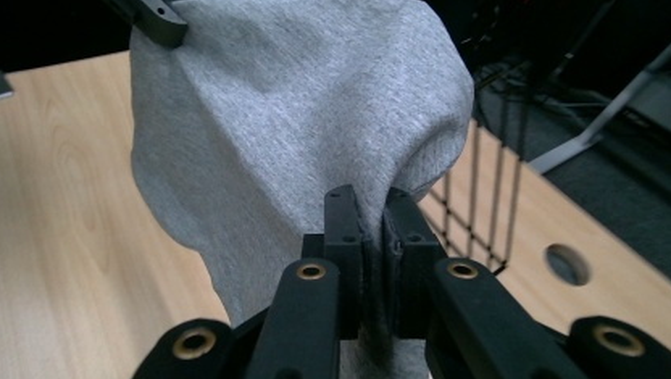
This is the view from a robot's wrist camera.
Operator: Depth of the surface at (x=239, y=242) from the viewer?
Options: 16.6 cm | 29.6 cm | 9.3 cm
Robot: 16.6 cm
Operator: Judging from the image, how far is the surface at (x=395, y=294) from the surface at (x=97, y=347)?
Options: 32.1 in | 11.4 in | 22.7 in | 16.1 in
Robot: 11.4 in
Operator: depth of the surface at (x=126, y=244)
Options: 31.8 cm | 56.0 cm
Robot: 31.8 cm
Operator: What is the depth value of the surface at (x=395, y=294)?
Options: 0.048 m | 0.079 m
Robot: 0.079 m
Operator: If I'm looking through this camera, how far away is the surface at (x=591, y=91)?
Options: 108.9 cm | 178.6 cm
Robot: 178.6 cm
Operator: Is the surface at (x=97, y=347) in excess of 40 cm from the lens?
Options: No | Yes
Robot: No
